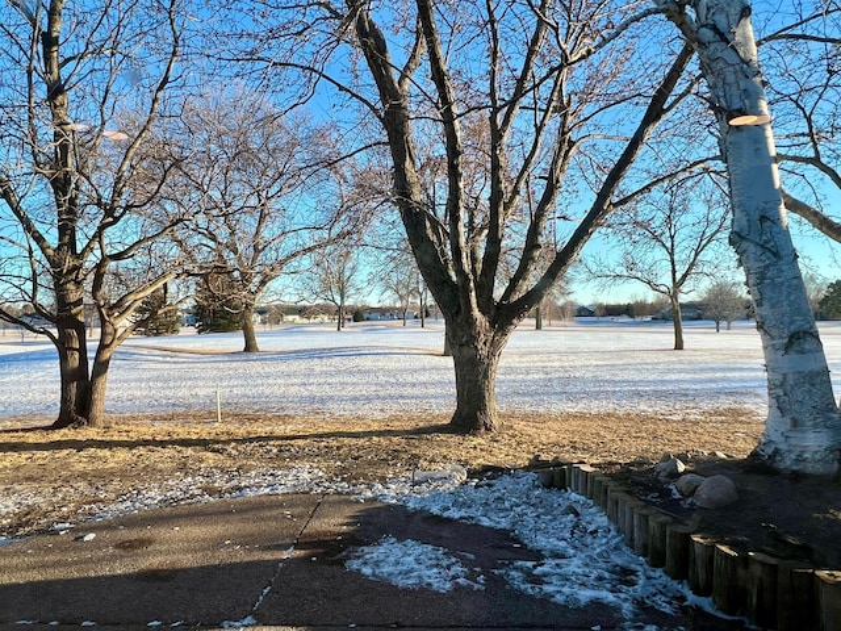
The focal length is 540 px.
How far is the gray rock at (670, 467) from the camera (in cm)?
485.2
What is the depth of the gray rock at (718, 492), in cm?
409.8
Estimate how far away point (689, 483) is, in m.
4.344
